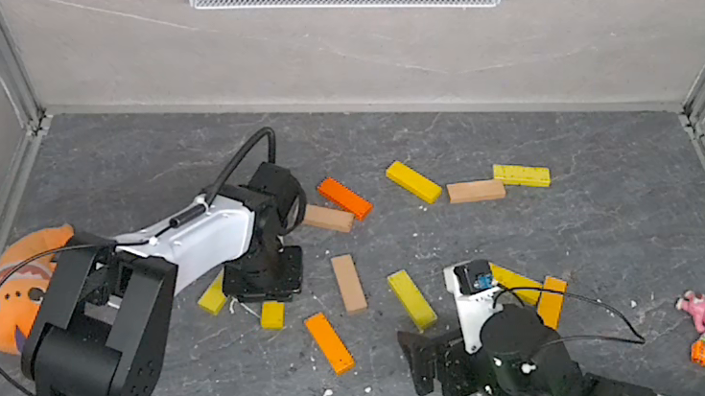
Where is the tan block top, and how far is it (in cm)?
(484, 188), 112.0 cm
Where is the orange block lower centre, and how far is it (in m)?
(335, 350), 0.937 m
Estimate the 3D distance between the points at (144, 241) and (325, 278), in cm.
46.5
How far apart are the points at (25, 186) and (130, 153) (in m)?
0.178
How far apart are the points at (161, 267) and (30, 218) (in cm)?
63.4
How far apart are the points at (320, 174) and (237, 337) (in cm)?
31.0
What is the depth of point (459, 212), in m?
1.095
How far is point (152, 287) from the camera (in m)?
0.537
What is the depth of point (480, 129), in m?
1.211
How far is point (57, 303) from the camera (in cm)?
54.9
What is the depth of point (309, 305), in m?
0.993
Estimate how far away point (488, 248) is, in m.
1.054
